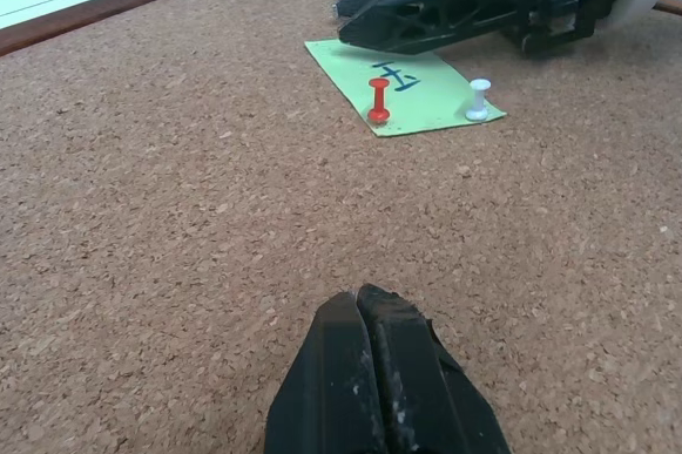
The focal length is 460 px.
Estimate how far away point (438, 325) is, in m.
0.106
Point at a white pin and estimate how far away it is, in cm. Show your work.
Location: (477, 114)
Edge pixels: (476, 121), (479, 79)
Size in pixels = sqrt((479 - 476)^2 + (121 - 79)^2) = 42 px
Actual size: about 1.4 cm
Distance from the camera = focal length * actual size / size in pixels = 460 * 1.4 / 42 = 15.3 cm
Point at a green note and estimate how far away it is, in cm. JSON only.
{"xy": [427, 94], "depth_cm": 17.2}
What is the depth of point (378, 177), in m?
0.140
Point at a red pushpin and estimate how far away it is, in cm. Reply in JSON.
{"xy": [377, 114], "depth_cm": 15.4}
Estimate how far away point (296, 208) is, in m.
0.129
